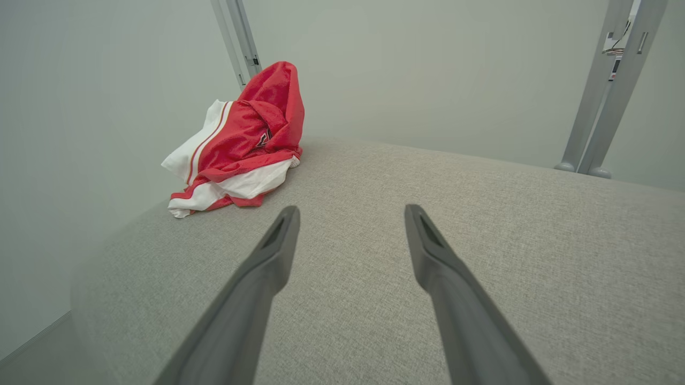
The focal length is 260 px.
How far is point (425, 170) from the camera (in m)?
0.385
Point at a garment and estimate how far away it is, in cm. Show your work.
Position in the image: (241, 141)
Edges: (174, 216), (299, 91)
Span in pixels = √((299 − 174)² + (216 − 91)²) = 177 px
Physical span ≈ 26.8 cm
Depth = focal length × physical span / span in pixels = 260 × 26.8 / 177 = 39.4 cm
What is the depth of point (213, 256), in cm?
30.7
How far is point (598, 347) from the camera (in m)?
0.166
